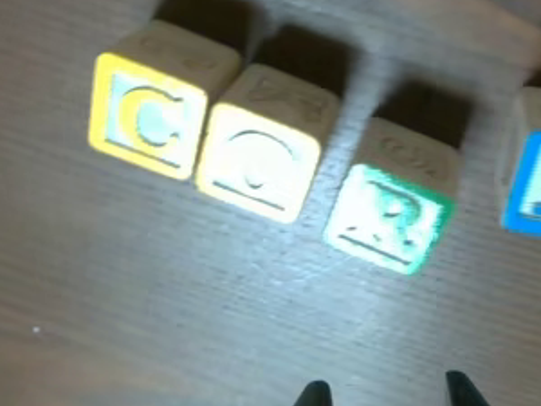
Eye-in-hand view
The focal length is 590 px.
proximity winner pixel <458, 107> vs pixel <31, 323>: pixel <458, 107>
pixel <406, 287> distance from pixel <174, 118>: 0.103 m
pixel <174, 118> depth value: 0.161 m
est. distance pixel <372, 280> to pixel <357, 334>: 0.029 m
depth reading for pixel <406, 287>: 0.208 m
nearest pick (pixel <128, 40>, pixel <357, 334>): pixel <128, 40>
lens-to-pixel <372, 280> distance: 0.211 m
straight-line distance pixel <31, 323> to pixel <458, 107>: 0.208 m
